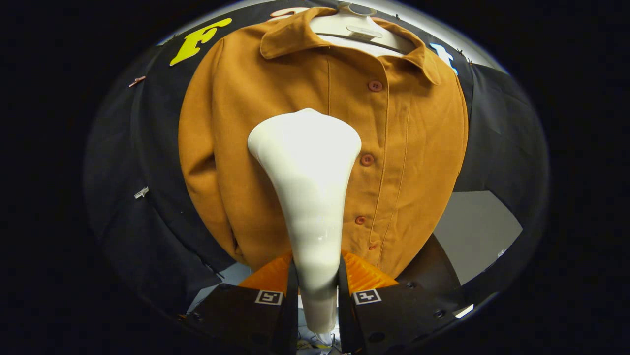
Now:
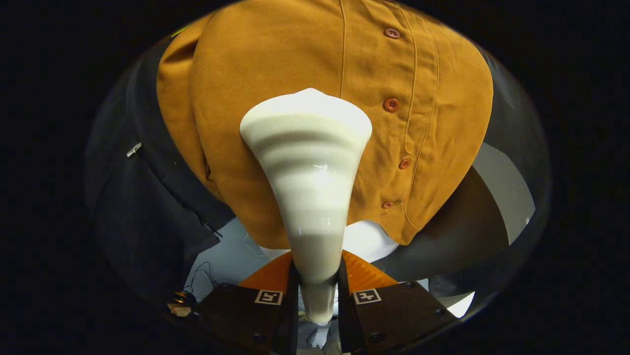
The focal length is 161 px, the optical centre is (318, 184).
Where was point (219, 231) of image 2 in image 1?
[221, 273]
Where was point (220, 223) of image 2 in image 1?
[222, 266]
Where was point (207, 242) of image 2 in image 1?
[209, 281]
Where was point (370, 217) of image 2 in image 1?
hidden
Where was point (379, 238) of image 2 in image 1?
hidden
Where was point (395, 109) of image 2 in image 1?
[363, 222]
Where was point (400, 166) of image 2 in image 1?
[369, 249]
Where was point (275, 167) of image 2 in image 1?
moved
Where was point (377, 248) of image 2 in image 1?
hidden
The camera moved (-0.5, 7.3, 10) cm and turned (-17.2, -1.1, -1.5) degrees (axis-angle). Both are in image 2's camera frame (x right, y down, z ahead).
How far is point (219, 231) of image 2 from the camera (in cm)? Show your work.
In image 1: (221, 273)
Lens distortion: too large to triangulate
Depth ≈ 115.0 cm
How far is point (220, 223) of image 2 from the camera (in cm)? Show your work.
In image 1: (222, 266)
Lens distortion: too large to triangulate
Depth ≈ 114.1 cm
